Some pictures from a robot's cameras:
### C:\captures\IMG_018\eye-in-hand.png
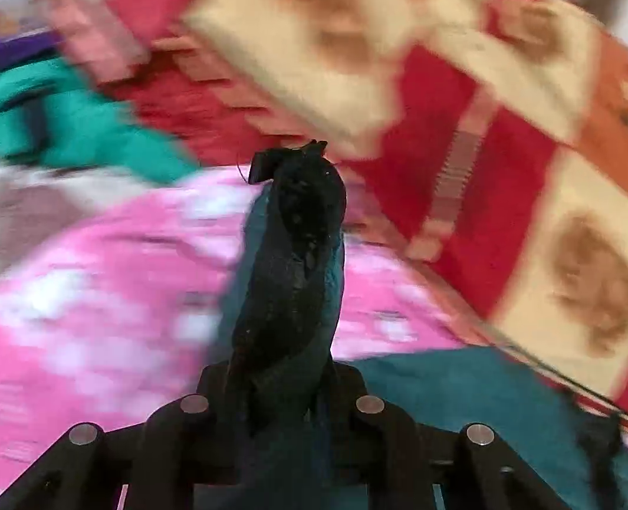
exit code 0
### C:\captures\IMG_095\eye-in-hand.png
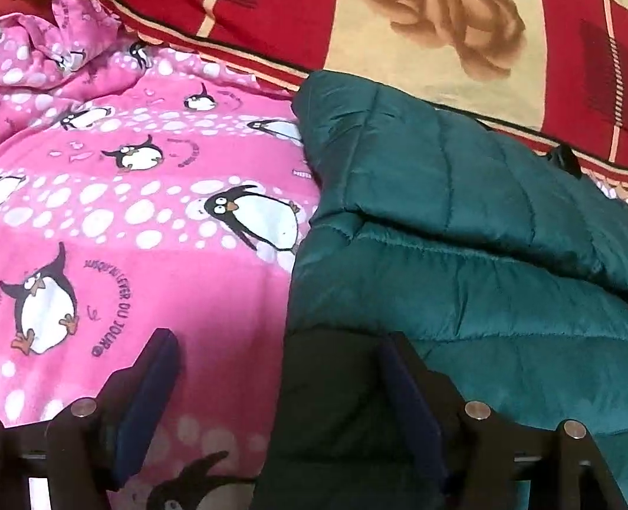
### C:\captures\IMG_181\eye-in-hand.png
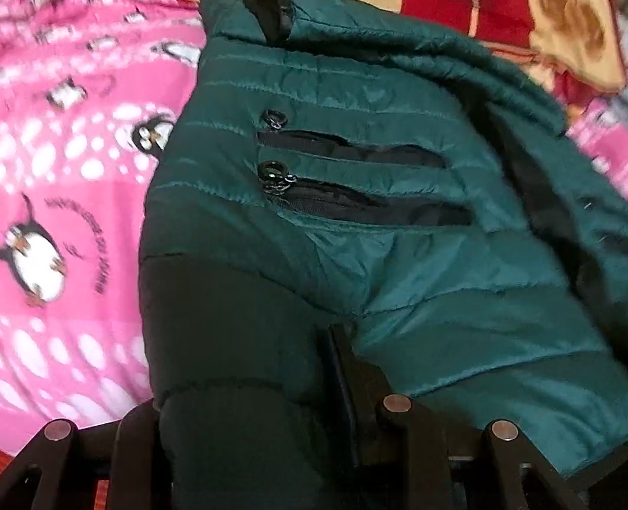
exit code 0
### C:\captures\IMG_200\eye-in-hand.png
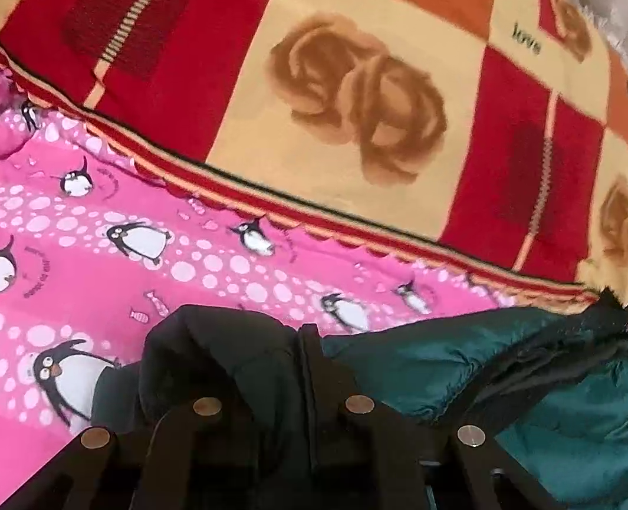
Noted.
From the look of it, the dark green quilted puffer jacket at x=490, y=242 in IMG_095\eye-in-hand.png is 5.9 inches from the camera.
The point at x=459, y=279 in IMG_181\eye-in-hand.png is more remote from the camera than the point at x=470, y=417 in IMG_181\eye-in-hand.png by 1.5 inches.
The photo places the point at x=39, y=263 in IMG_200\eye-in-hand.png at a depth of 7.9 inches.
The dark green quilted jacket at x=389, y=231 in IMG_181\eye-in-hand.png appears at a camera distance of 6.1 inches.
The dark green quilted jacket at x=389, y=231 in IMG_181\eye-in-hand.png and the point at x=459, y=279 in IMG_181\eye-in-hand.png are 1.4 inches apart.
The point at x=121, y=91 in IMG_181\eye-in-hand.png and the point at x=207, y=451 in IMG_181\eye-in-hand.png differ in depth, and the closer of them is the point at x=207, y=451 in IMG_181\eye-in-hand.png.
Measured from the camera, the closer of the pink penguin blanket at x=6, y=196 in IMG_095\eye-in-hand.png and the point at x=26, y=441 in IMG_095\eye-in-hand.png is the point at x=26, y=441 in IMG_095\eye-in-hand.png.
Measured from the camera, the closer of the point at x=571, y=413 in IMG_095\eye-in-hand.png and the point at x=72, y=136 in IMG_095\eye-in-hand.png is the point at x=571, y=413 in IMG_095\eye-in-hand.png.
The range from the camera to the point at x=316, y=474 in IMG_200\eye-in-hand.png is 2.6 inches.
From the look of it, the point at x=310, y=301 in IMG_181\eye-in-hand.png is 4.8 inches from the camera.
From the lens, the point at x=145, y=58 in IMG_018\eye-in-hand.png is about 8.3 inches away.
